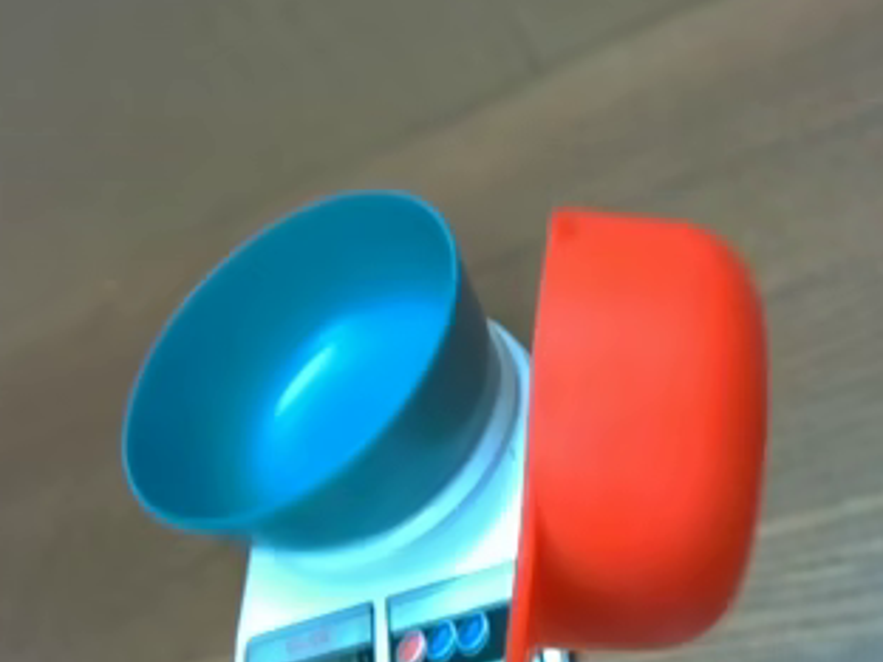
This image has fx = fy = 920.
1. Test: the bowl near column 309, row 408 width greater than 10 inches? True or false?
False.
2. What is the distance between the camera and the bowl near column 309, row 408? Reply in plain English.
The camera sees the bowl near column 309, row 408 at a depth of 18 inches.
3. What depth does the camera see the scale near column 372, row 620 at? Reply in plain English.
The scale near column 372, row 620 has a depth from the camera of 15 inches.
